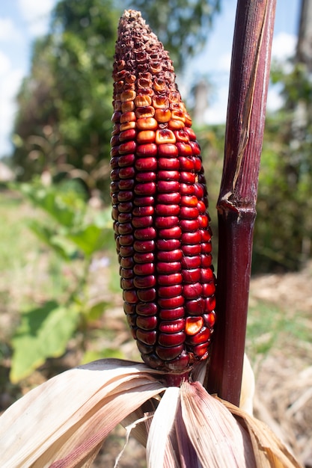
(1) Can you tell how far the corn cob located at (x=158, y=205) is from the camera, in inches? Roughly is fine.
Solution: About 10 in.
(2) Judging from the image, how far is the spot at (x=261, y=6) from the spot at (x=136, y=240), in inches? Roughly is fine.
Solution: About 4 in.
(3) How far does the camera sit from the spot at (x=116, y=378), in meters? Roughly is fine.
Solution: About 0.27 m.
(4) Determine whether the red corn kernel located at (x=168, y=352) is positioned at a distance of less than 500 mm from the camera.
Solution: Yes.
